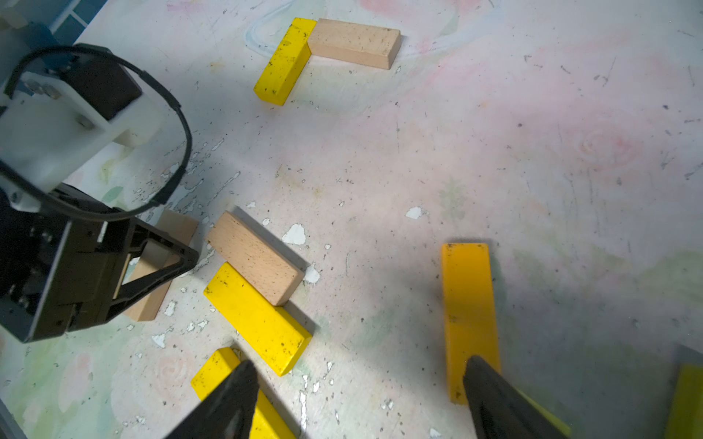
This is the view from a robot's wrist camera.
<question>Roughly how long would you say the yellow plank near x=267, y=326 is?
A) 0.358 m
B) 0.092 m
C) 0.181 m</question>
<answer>B)</answer>
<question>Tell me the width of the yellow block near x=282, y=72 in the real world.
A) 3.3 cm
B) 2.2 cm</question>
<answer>A)</answer>
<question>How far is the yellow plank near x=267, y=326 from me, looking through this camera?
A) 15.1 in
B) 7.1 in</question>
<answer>B)</answer>
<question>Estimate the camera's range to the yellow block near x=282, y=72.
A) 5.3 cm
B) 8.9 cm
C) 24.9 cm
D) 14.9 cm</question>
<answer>C)</answer>
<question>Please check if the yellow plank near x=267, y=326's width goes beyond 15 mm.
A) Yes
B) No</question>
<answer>A)</answer>
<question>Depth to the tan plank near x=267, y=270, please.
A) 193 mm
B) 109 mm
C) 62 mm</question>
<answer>A)</answer>
